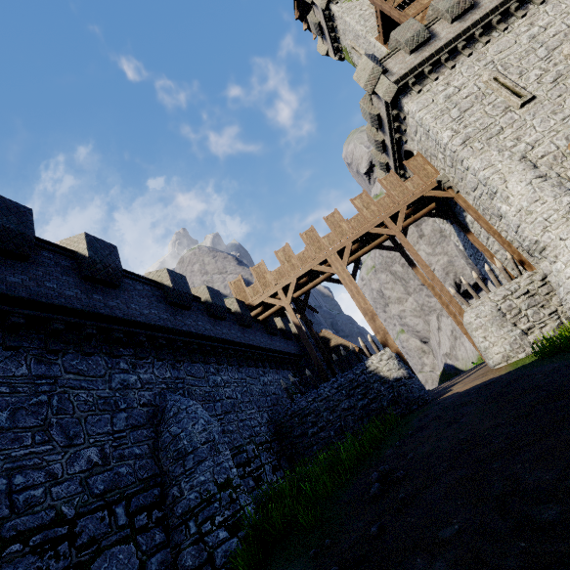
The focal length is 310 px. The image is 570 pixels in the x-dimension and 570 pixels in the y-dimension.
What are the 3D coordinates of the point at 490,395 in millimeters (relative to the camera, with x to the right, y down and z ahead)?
(6193, 3312, 9350)

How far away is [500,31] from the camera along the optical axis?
15.7 meters

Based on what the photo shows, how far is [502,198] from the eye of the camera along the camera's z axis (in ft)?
45.8

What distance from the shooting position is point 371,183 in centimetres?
7151

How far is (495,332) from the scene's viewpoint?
47.1ft

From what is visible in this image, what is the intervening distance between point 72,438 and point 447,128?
1941cm

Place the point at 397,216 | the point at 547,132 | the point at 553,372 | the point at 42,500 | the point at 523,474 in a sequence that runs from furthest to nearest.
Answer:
1. the point at 397,216
2. the point at 547,132
3. the point at 553,372
4. the point at 42,500
5. the point at 523,474

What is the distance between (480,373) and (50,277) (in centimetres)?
1815

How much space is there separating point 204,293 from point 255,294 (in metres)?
4.37

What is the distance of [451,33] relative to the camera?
53.3ft

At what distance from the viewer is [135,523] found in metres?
8.30

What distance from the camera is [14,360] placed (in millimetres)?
7987

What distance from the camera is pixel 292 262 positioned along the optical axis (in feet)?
67.3

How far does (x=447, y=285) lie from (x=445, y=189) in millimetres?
28663

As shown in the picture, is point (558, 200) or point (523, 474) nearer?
point (523, 474)

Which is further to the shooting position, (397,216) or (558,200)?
(397,216)

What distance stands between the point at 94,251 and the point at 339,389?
12.7m

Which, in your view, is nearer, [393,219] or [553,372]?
[553,372]

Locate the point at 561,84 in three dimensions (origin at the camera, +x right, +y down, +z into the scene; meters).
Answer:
(12.77, -9.25, 13.79)

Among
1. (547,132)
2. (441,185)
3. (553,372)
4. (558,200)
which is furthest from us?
(441,185)

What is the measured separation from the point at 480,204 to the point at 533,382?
1093 cm

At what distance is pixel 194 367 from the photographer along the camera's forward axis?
14073mm

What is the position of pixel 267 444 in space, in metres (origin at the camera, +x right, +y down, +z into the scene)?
(-0.83, 7.80, 15.64)
